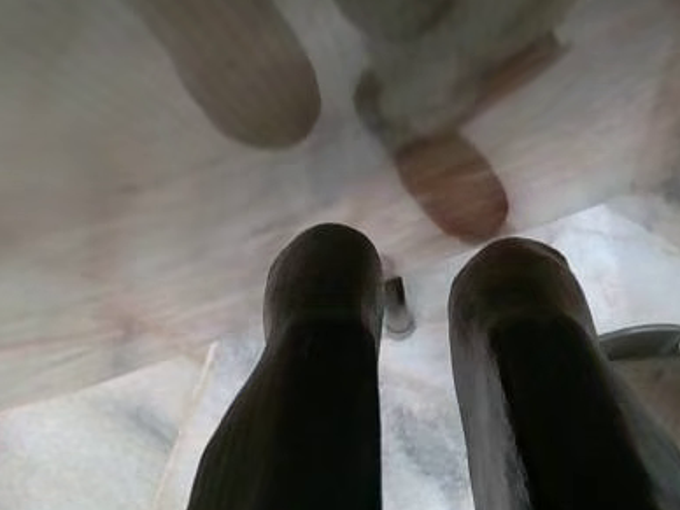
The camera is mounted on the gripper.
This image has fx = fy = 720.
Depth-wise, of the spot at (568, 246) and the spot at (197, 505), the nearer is the spot at (197, 505).
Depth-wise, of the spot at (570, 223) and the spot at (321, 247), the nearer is the spot at (321, 247).
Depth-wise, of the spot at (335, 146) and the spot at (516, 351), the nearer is the spot at (516, 351).
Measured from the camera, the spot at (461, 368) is 10 centimetres away.
